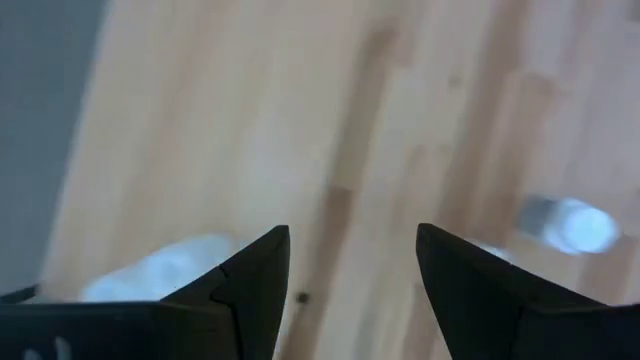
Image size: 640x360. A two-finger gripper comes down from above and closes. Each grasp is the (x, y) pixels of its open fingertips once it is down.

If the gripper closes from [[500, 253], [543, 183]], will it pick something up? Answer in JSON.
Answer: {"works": false, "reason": "misses"}

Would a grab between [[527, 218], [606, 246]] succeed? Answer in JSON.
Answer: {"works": true}

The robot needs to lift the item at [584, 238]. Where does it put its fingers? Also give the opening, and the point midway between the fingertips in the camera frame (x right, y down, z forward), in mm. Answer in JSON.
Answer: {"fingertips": [[546, 261], [590, 190]], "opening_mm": 77, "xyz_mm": [227, 39, 297]}

